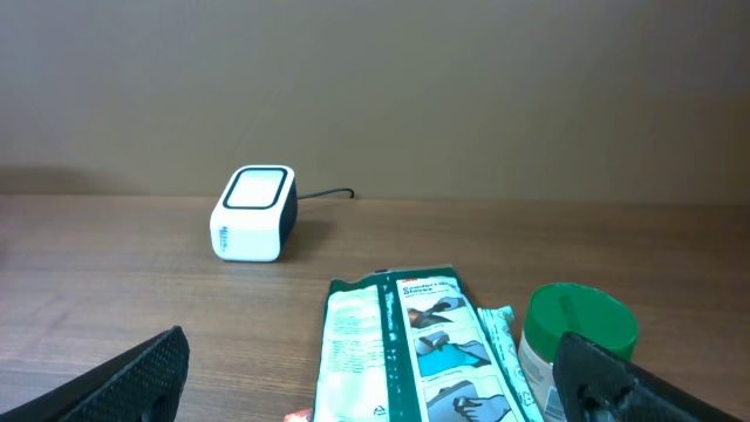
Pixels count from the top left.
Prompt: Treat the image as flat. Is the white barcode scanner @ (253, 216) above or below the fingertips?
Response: Above.

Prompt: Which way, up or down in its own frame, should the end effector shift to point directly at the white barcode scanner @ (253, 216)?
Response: Down.

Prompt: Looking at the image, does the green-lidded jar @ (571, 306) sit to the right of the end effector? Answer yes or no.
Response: Yes.

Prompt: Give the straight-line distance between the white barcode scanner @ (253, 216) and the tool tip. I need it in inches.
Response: 15.4 inches.

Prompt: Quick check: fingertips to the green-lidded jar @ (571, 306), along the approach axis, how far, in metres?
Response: 0.136 metres.

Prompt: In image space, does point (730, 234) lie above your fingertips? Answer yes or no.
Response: Yes.

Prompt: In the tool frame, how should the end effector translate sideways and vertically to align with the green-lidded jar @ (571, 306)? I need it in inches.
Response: 5.3 inches right; 3.8 inches down.

